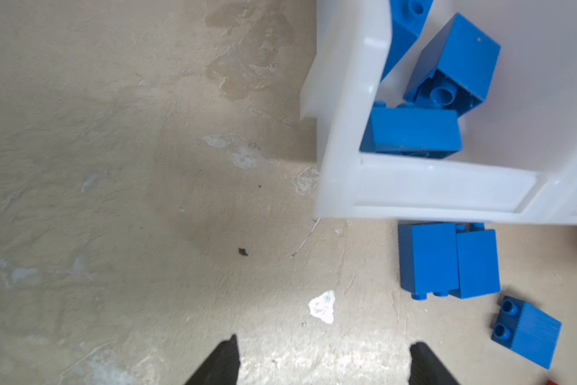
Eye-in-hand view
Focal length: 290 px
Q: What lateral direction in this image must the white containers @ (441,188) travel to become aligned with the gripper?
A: left
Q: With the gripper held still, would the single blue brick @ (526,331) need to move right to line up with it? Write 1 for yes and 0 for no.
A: 0
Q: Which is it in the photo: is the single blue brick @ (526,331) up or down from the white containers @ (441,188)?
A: down
